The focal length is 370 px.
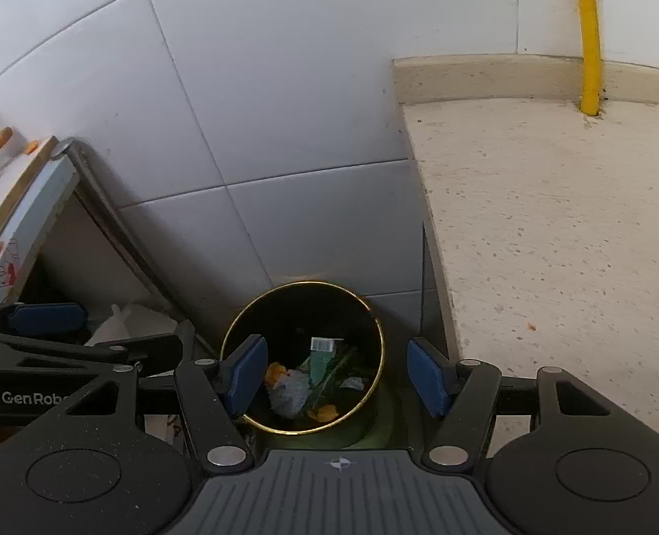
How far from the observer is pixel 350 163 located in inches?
15.39

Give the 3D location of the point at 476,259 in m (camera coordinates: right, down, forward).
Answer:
(0.081, -0.004, 0.197)

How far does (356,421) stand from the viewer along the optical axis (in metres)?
0.443

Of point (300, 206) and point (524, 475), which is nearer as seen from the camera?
point (524, 475)

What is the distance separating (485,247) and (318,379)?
416 millimetres

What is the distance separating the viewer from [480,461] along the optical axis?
0.056m

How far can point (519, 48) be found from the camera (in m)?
0.273

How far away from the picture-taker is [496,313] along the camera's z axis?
17.5 cm

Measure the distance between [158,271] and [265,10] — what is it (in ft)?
1.287

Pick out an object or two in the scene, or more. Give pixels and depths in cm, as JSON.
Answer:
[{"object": "barcode", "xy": [324, 344], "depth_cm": 58.8}, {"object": "speckled stone counter", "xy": [592, 230], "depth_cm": 19.2}, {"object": "yellow pipe", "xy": [588, 14], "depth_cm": 21.1}]

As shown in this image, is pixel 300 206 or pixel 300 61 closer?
pixel 300 61

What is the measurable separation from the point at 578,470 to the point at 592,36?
1.142ft

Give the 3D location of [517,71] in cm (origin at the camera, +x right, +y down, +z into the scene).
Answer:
(17.1, -17.8, 27.8)

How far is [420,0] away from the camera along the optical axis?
0.250 metres

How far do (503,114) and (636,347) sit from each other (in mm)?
223

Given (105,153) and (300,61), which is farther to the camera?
(105,153)

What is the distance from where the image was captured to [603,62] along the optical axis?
259 mm

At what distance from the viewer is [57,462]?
4.6cm
